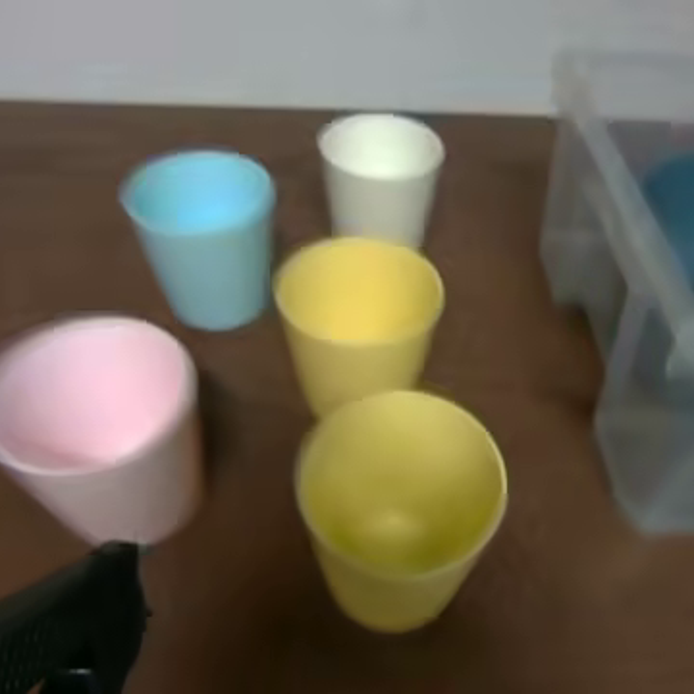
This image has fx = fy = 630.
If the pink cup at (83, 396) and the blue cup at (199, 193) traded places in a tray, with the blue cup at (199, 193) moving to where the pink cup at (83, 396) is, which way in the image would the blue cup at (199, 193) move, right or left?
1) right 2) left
2

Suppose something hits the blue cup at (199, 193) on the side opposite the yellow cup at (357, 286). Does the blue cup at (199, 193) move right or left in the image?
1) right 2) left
1

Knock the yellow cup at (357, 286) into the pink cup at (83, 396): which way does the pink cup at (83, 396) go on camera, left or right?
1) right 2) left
2

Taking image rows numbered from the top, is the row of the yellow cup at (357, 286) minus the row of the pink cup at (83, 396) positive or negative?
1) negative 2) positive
1

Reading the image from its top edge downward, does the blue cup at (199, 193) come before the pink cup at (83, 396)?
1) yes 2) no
1

